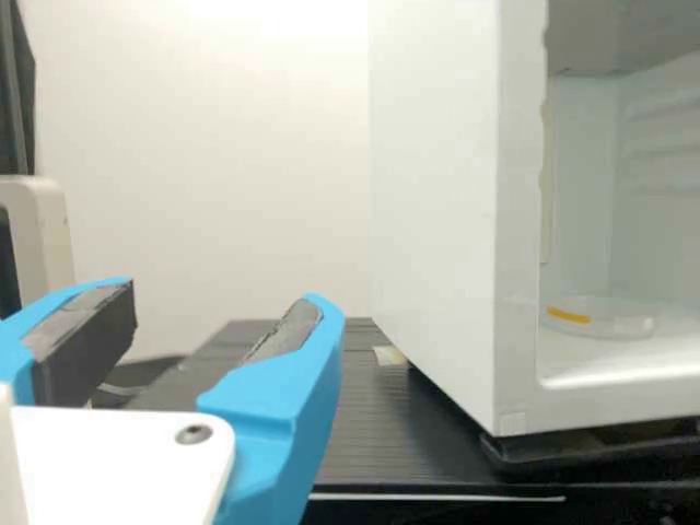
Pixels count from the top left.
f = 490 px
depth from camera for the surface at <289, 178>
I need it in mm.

Approximately 819 mm

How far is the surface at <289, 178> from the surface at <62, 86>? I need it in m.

Approximately 0.395 m

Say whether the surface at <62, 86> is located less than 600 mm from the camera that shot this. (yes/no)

No

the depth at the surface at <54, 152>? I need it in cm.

Approximately 81.8 cm

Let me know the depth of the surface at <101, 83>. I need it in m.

Approximately 0.805 m

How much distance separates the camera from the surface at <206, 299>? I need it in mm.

Approximately 845 mm

